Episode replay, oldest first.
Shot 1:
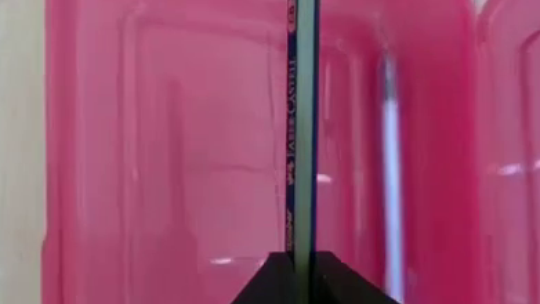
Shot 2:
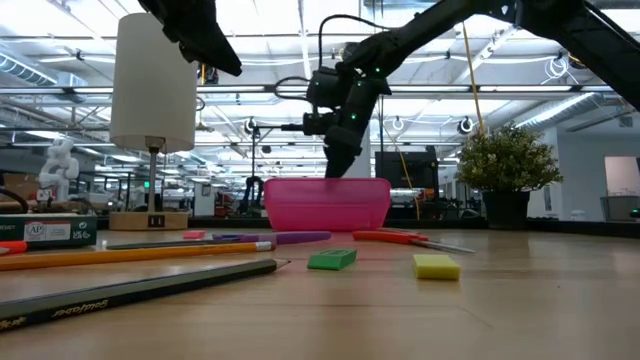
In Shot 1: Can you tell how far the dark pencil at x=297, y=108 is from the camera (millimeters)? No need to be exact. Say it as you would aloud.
One hundred two millimetres.
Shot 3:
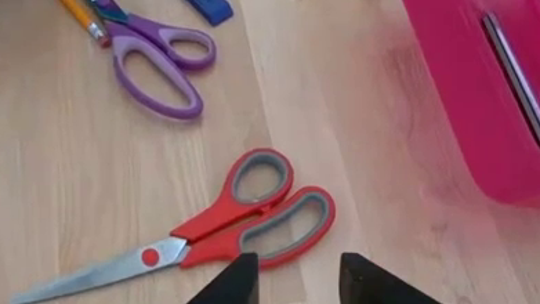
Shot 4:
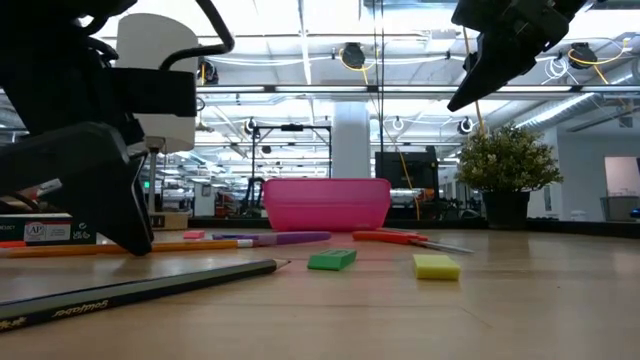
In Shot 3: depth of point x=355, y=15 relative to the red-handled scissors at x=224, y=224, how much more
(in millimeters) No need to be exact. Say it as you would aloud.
One hundred fourteen millimetres.
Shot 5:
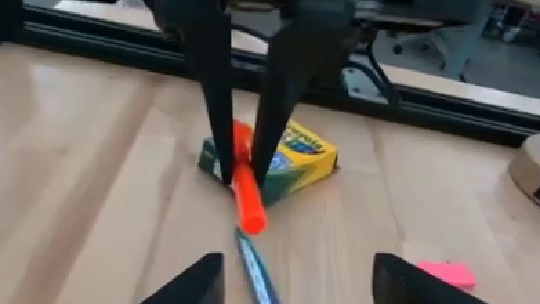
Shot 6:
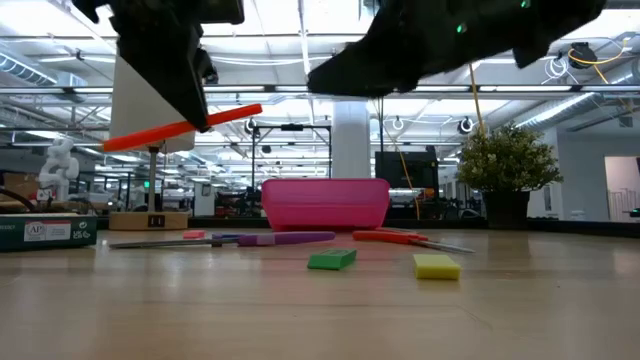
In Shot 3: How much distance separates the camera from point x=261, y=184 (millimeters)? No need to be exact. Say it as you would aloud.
Two hundred ninety-three millimetres.
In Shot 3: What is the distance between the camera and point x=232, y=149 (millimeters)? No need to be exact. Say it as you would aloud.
Three hundred two millimetres.
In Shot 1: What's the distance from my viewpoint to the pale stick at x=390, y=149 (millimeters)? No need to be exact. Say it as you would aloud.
One hundred seventy-seven millimetres.
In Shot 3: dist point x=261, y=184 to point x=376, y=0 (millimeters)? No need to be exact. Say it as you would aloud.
Two hundred three millimetres.
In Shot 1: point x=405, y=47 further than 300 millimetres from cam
No.
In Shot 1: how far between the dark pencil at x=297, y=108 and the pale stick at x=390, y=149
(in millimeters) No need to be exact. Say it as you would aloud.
Eighty-six millimetres.
